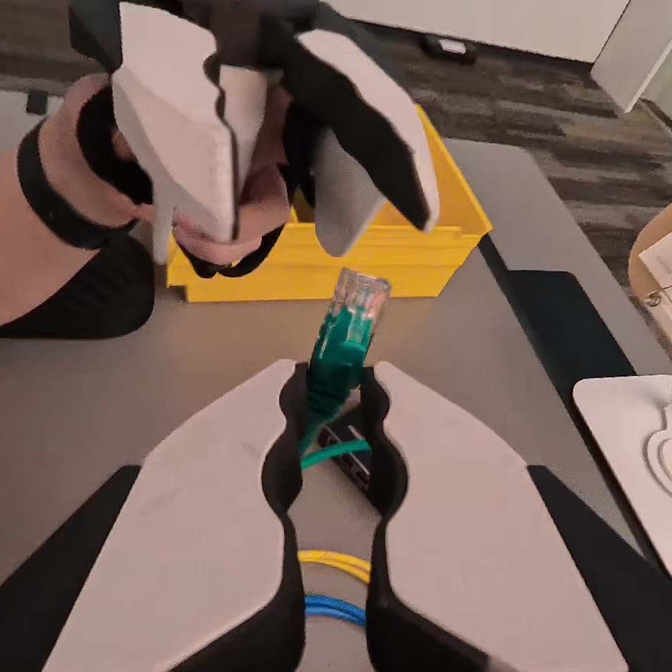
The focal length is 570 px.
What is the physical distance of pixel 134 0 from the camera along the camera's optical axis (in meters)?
0.188

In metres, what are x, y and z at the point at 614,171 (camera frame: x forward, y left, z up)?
(2.703, -1.289, 0.727)

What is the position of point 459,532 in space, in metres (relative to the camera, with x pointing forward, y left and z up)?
(0.079, -0.018, -0.029)

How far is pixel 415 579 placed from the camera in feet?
0.236

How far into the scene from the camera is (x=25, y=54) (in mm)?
2107

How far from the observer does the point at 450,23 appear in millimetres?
3064

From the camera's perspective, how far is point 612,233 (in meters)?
2.311

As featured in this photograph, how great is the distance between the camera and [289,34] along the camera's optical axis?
20.4cm

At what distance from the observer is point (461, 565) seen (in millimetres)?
74

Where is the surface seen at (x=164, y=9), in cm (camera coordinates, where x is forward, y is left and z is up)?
(19.6, 5.4, 10.1)

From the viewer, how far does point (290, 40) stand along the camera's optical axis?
0.664 ft

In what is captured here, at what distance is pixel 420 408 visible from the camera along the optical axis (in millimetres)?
108
